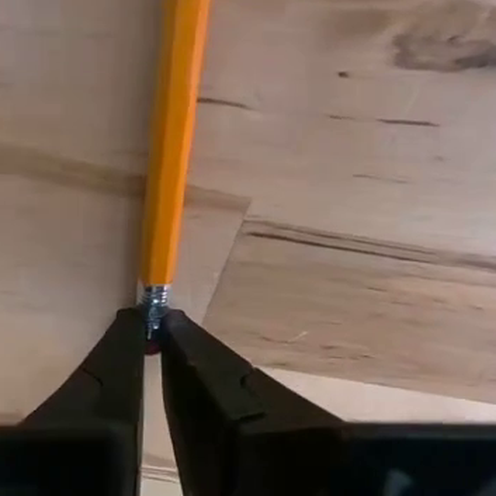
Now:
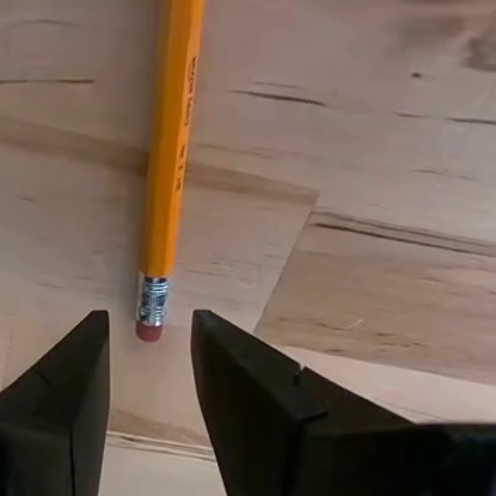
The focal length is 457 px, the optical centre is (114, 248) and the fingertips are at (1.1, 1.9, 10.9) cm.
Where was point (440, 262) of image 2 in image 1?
[381, 270]
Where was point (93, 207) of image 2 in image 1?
[14, 219]
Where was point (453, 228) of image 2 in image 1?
[391, 234]
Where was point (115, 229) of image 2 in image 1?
[39, 241]
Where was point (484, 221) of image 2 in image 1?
[421, 226]
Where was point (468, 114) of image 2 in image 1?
[399, 115]
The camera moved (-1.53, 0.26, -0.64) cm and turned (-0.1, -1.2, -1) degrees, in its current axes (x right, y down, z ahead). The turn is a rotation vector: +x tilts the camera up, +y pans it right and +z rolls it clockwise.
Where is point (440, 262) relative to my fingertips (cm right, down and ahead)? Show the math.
Match in image 1: (381, 270)
Lens distortion: small
With the camera's turn undone = (381, 270) rotated by (0.1, 1.2, 1) degrees = (394, 274)
Disparity in x = 394 - 440 = -46 px
Pixels from centre = 394 - 114 = 280 px
Depth = (focal length × move right - pixels from centre × move ahead) / disparity = (457 × (-1.53) - 280 × (-0.64)) / (-46) = (-699.21 - (-179.2)) / (-46) = -520.01 / (-46) = 11.3 cm
Right of the camera = (x - centre x) × depth / focal length = (440 - 114) × 11.3 / 457 = 8.1 cm
Down from the camera = (y - centre y) × depth / focal length = (262 - 248) × 11.3 / 457 = 0.3 cm
From the fingertips = (right, down, depth) - fingertips = (8.1, 0.3, 11.3) - (1.1, 1.9, 10.9) = (7.0, -1.6, 0.4) cm
Between the fingers? no
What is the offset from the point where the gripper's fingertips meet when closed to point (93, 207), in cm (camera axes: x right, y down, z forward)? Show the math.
Match in image 1: (14, 219)
Lens distortion: small
With the camera's turn undone = (14, 219) rotated by (0.1, 1.2, 1) degrees = (24, 217)
Disparity in x = 24 - 93 = -69 px
Pixels from centre = 24 - 114 = -90 px
Depth = (focal length × move right - pixels from centre × move ahead) / disparity = (457 × (-1.53) - (-90) × (-0.64)) / (-69) = (-699.21 - 57.6) / (-69) = -756.81 / (-69) = 11.0 cm
Right of the camera = (x - centre x) × depth / focal length = (93 - 114) × 11.0 / 457 = -0.5 cm
Down from the camera = (y - centre y) × depth / focal length = (207 - 248) × 11.0 / 457 = -1.0 cm
From the fingertips = (right, down, depth) - fingertips = (-0.5, -1.0, 11.0) - (1.1, 1.9, 10.9) = (-1.6, -2.9, 0.1) cm
Between the fingers? no
